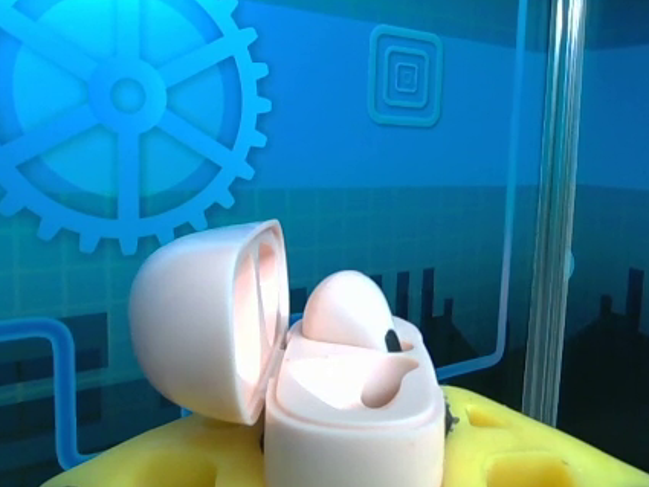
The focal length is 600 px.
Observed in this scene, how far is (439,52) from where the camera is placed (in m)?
0.73

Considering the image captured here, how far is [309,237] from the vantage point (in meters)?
0.67

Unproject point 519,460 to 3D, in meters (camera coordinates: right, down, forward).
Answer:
(0.022, 0.025, 0.068)

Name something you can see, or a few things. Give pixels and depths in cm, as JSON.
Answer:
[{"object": "charging case", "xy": [353, 454], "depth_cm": 5.8}]

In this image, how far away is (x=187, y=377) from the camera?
0.06m

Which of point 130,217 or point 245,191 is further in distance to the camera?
point 245,191

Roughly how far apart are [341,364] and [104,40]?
529 millimetres

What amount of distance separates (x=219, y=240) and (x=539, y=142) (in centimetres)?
86.6

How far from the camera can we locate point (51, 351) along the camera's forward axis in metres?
0.54

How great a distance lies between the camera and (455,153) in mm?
772

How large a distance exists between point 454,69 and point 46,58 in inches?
18.86

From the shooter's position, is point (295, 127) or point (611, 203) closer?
point (295, 127)

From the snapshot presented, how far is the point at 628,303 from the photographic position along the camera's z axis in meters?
0.80

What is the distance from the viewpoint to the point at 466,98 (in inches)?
30.26

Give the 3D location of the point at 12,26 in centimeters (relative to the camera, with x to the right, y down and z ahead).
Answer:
(-25.5, -17.8, 48.3)

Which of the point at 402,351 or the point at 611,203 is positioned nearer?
the point at 402,351

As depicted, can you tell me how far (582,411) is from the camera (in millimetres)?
875
